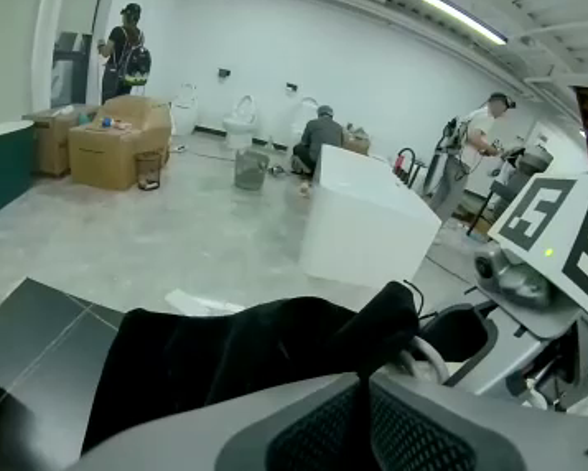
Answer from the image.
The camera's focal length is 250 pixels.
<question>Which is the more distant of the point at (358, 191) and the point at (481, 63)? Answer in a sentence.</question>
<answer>Between the point at (358, 191) and the point at (481, 63), the more distant from the lens is the point at (481, 63).</answer>
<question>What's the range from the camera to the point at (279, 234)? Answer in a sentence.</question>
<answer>From the viewpoint of this photo, the point at (279, 234) is 1.91 metres away.</answer>
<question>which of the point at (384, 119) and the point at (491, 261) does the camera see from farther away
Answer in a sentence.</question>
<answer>Looking at the point at (384, 119) and the point at (491, 261), the one further back is the point at (384, 119).</answer>
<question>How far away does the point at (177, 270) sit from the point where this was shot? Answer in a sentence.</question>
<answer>The point at (177, 270) is at a depth of 1.38 metres.</answer>
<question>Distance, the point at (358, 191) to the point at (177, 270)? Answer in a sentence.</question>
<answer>The estimated distance from the point at (177, 270) to the point at (358, 191) is 1.10 metres.</answer>
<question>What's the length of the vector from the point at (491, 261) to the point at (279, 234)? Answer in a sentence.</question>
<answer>The distance from the point at (491, 261) to the point at (279, 234) is 1.79 metres.</answer>
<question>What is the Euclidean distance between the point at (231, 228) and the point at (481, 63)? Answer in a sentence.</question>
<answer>The Euclidean distance from the point at (231, 228) to the point at (481, 63) measures 4.23 metres.</answer>
